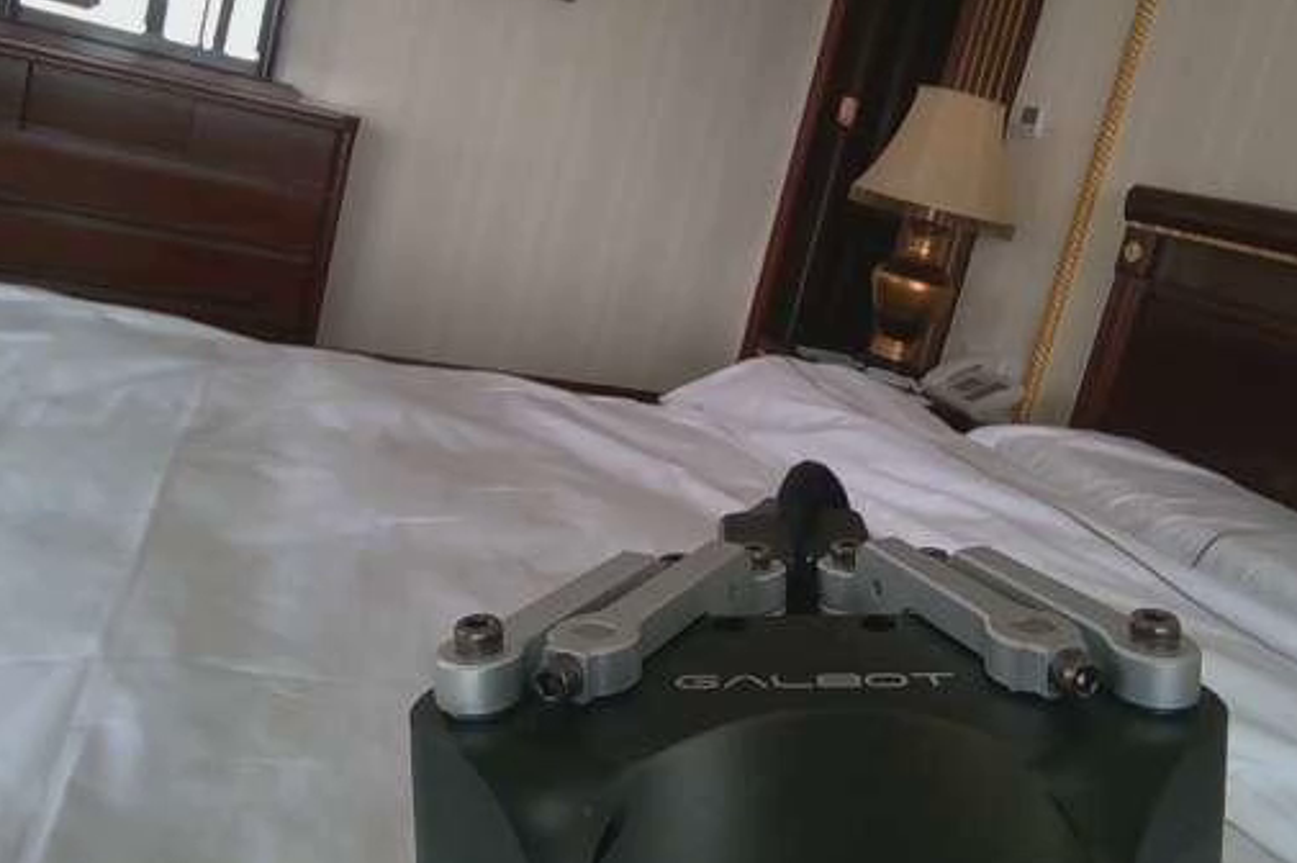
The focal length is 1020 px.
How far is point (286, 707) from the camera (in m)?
0.650
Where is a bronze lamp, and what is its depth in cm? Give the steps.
Position in the image: (938, 173)
Opposite edges: (874, 300), (996, 101)
Apparent span = sqrt((996 - 874)**2 + (300 - 101)**2) = 233 px
Real span ~ 58.1 cm
Depth = focal length * real span / apparent span = 1020 * 58.1 / 233 = 254.3 cm
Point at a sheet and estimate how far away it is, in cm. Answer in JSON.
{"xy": [196, 545], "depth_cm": 80.8}
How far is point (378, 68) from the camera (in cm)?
317.6
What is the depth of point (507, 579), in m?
0.903
